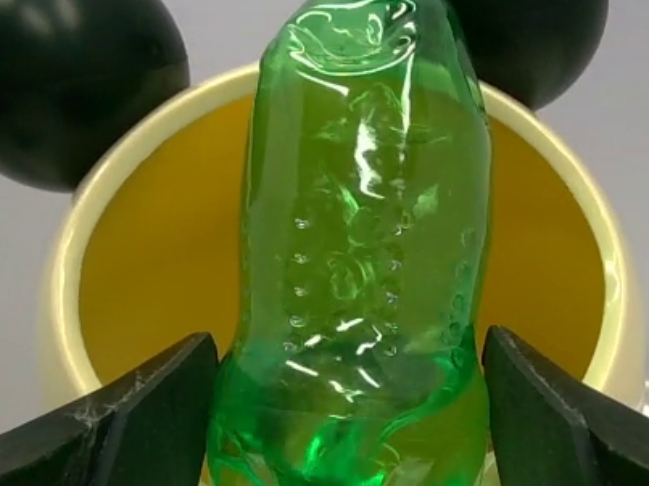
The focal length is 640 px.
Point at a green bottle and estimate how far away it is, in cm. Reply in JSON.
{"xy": [361, 181], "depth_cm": 12.7}
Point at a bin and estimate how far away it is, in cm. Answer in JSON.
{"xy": [60, 317], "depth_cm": 15.2}
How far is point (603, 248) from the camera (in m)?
0.170
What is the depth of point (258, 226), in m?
0.130
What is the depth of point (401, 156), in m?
0.129
